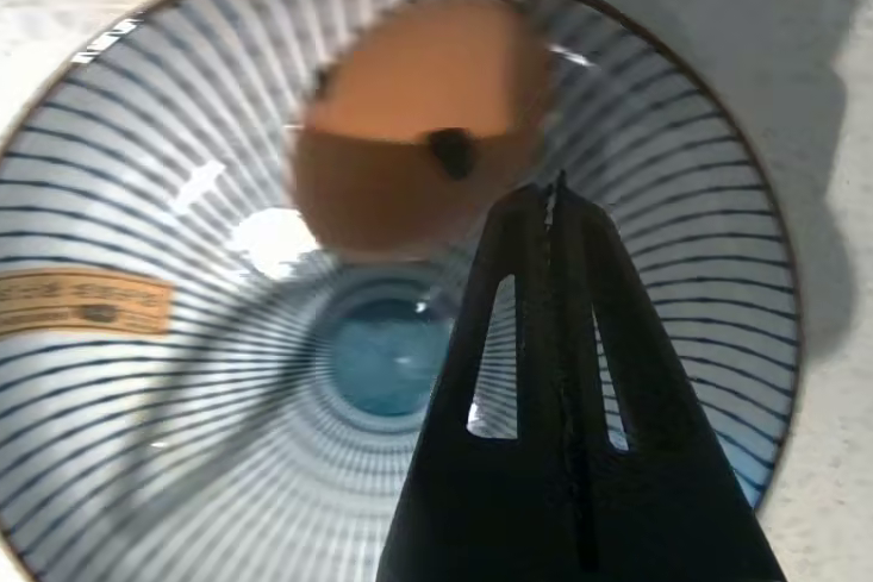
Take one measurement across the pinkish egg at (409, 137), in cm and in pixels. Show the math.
Actual size ≈ 6.8 cm
Edge pixels: (312, 233), (531, 20)
Size in the image = sqrt((531 - 312)^2 + (233 - 20)^2) = 305 px
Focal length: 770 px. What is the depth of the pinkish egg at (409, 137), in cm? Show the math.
Distance = focal length * actual size / size in the image = 770 * 6.8 / 305 = 17.2 cm
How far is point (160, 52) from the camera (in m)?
0.165
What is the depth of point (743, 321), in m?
0.188
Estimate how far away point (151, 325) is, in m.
0.183
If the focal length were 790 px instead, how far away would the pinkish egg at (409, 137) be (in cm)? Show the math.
Distance = focal length * actual size / size in the image = 790 * 6.8 / 305 = 17.6 cm
